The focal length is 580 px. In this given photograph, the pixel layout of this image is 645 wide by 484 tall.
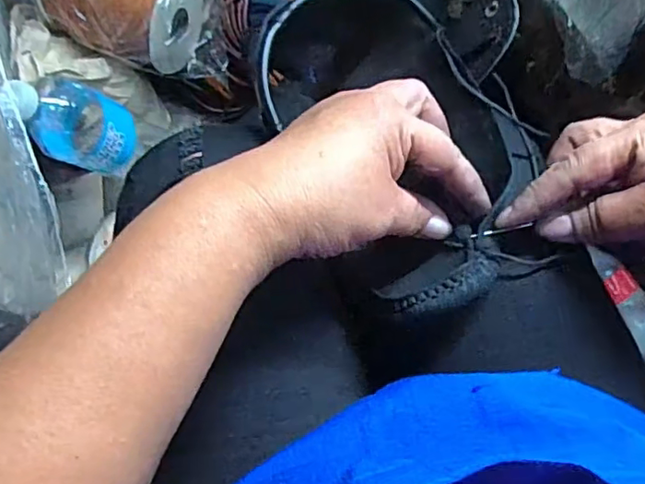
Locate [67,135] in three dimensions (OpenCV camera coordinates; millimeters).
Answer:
(-265, -106, 634)

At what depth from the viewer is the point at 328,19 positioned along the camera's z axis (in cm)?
38.6

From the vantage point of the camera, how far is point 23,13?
712 mm

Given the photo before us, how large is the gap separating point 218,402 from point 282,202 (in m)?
0.11

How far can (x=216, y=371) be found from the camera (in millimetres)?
280

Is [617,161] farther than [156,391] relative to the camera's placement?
Yes

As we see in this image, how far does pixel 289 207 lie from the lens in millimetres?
231

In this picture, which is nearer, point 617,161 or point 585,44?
point 617,161

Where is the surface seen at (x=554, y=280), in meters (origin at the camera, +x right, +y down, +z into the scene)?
(0.123, 0.022, 0.304)

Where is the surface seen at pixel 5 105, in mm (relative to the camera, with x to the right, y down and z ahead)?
(-258, -108, 501)

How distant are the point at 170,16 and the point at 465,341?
1.548 ft

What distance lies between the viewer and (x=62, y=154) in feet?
2.01

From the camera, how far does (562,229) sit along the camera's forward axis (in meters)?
0.29

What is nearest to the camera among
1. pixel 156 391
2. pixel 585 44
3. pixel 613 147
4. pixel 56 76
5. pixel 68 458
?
pixel 68 458

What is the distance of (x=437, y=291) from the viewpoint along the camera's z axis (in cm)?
28.4

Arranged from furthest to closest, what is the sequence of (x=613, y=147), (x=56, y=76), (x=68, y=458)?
(x=56, y=76) → (x=613, y=147) → (x=68, y=458)

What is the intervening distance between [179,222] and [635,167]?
0.21 metres

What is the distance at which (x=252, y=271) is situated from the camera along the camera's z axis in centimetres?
22.9

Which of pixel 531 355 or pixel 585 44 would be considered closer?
pixel 531 355

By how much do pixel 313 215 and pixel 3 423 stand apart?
0.425ft

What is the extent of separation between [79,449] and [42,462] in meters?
0.01

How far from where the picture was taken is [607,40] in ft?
1.49

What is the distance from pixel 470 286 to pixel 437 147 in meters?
0.07
